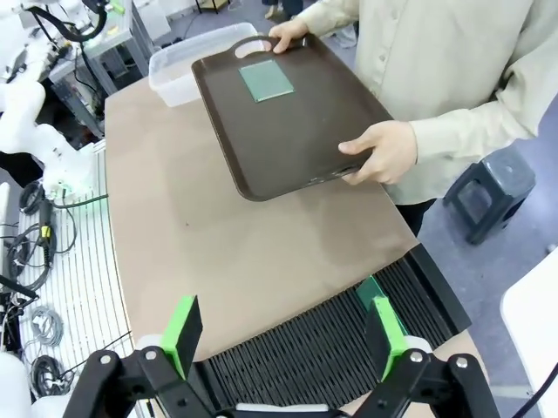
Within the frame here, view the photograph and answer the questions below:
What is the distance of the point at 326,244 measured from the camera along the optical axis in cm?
59.7

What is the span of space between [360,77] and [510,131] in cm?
32.9

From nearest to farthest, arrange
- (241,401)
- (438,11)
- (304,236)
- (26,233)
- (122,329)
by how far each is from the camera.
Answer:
(438,11), (241,401), (304,236), (122,329), (26,233)

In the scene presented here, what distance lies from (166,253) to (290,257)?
0.26 meters

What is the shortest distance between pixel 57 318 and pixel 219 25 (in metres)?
2.79

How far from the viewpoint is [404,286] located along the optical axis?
0.52 m

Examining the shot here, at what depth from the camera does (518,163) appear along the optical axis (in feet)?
3.69

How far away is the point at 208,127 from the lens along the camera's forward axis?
0.77m

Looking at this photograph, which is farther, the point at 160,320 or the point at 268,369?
the point at 160,320

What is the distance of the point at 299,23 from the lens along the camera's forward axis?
604 millimetres

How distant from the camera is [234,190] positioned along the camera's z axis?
67.7cm

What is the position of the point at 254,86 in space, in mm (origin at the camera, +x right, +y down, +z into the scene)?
(-49, -260, 583)

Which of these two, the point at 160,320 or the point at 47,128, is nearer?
the point at 160,320

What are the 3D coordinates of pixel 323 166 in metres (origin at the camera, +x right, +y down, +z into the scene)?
(0.072, -0.080, 0.487)

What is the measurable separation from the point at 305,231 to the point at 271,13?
259.0cm

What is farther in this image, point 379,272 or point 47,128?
point 47,128

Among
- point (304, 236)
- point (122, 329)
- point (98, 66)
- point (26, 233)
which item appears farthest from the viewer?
point (98, 66)

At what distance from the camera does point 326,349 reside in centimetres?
49.6

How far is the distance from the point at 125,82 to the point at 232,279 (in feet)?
7.10

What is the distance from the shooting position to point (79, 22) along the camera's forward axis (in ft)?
4.20

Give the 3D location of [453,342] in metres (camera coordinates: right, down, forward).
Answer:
(0.318, 0.227, 0.473)

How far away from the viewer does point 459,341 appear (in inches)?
18.55

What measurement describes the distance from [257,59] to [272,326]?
55.3 centimetres
